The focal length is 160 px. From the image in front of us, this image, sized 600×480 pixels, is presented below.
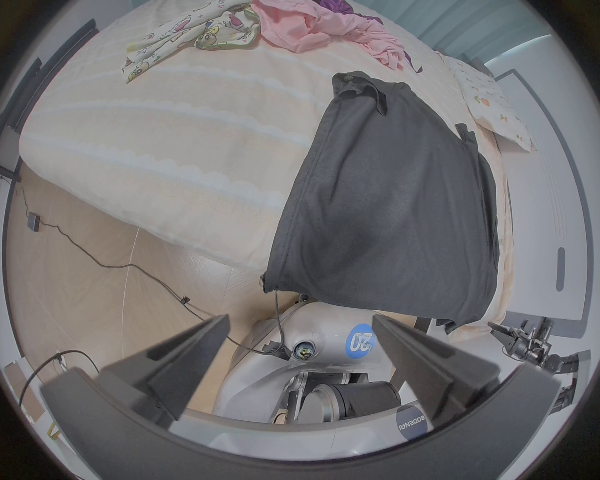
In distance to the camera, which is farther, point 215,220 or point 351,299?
point 351,299

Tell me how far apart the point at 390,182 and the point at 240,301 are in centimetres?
55.4

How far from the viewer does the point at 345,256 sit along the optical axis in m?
0.168

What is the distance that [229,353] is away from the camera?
21.20 inches

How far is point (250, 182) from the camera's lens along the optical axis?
14.7 centimetres

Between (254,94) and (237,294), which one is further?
(237,294)

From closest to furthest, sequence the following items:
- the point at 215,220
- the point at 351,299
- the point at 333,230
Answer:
the point at 215,220 → the point at 333,230 → the point at 351,299

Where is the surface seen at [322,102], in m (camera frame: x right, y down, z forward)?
(0.030, -0.182, 0.173)

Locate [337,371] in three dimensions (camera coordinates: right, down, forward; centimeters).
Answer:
(9.9, 34.4, 34.8)

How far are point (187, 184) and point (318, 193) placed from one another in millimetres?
128

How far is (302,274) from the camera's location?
0.534 feet

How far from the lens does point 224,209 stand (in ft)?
0.465

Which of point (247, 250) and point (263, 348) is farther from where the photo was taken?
point (263, 348)

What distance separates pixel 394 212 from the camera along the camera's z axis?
0.183 meters

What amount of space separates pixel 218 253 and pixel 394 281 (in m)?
0.212

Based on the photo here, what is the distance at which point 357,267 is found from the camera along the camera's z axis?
0.173 m

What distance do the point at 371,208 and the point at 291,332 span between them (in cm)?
30.1

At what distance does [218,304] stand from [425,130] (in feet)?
2.400

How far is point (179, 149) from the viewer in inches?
5.05

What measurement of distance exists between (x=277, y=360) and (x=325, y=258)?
0.299 meters

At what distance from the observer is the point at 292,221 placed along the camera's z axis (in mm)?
154

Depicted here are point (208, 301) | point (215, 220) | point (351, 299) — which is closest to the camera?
point (215, 220)

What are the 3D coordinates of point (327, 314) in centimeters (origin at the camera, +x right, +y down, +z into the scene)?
(6.6, 17.3, 35.3)
